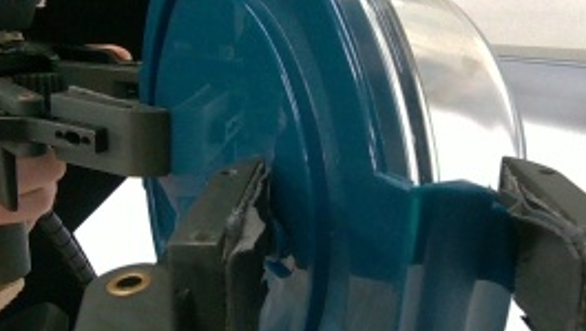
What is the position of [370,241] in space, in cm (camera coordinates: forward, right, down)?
(7.5, 1.2, 1.2)

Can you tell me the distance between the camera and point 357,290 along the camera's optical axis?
7.9 cm

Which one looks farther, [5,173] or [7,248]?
[7,248]

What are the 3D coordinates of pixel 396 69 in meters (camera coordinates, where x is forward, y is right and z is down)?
(0.078, 0.017, -0.016)

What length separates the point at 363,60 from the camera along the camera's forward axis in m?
0.08

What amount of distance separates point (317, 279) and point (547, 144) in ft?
0.68

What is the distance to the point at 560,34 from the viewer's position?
0.27m

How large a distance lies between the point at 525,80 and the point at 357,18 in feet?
0.79

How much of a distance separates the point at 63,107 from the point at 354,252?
127mm

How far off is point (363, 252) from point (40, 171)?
0.17 m

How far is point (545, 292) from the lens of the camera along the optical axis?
7.2cm

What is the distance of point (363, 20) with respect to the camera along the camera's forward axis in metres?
0.08

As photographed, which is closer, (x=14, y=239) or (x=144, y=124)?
(x=144, y=124)

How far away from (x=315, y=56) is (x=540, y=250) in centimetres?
5.0

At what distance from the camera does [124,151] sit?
0.538 ft

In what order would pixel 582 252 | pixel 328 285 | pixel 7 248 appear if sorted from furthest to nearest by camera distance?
1. pixel 7 248
2. pixel 328 285
3. pixel 582 252

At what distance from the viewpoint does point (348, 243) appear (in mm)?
80

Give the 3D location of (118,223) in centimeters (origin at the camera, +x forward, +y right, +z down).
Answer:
(46.6, -16.1, 5.5)

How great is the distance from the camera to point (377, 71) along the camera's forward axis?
76mm

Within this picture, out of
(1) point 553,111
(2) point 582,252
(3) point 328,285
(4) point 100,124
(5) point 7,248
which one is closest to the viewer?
(2) point 582,252

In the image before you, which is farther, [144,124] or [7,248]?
[7,248]

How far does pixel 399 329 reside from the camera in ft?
0.23
